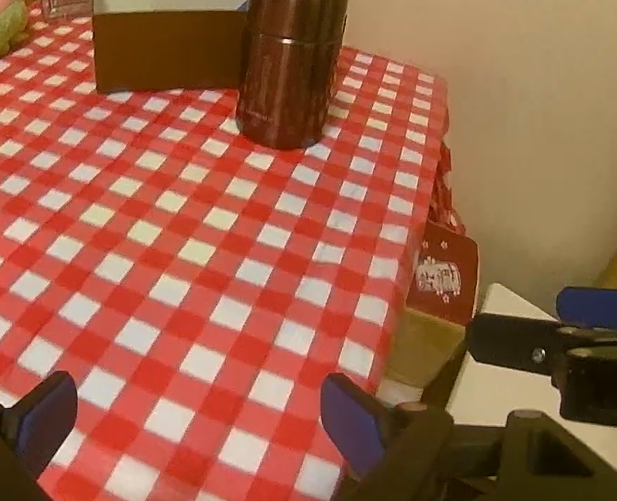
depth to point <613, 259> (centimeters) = 96.9
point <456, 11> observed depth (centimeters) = 80.9
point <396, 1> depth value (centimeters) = 83.0
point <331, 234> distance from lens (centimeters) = 51.8
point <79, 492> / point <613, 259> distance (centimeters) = 105.1
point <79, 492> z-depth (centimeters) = 28.4
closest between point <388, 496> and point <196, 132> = point <388, 496>
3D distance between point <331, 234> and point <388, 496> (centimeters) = 45.2
